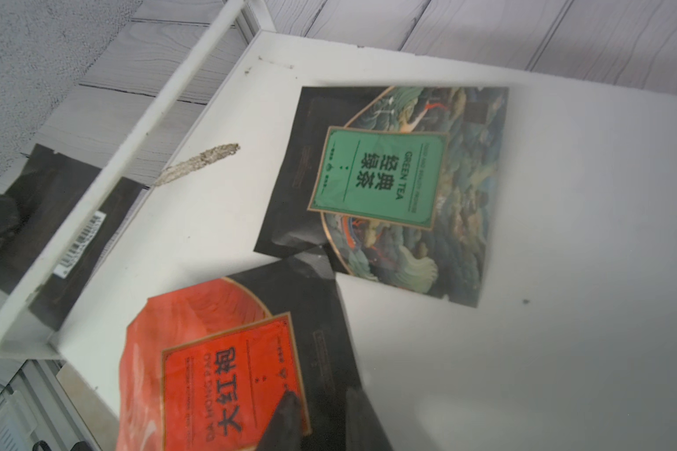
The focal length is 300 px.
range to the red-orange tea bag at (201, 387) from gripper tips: 4.3 cm.
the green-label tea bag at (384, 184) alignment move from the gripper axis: Right: 2.3 cm / up: 4.8 cm.
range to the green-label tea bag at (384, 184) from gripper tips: 7.6 cm.
